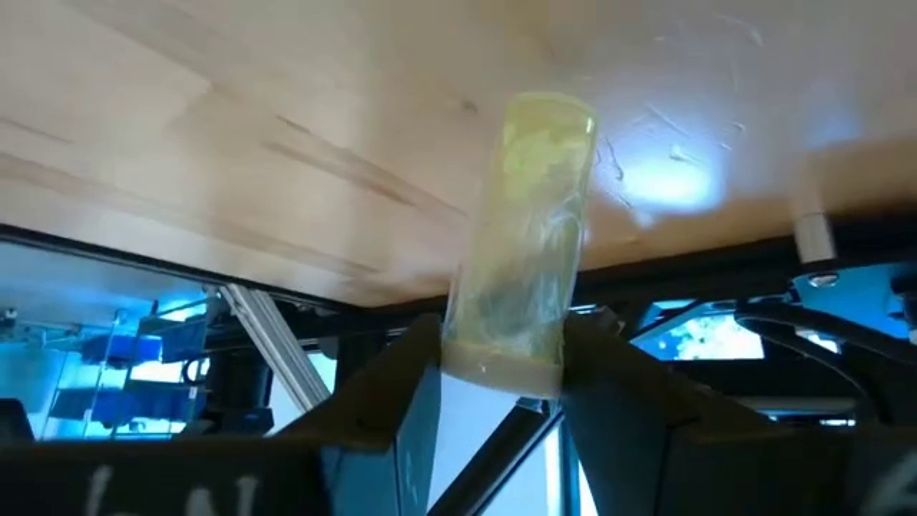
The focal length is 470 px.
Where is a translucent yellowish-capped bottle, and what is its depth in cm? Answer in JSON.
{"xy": [513, 280], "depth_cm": 10.7}
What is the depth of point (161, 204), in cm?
19.3
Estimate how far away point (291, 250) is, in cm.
24.5
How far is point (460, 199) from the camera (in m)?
0.179
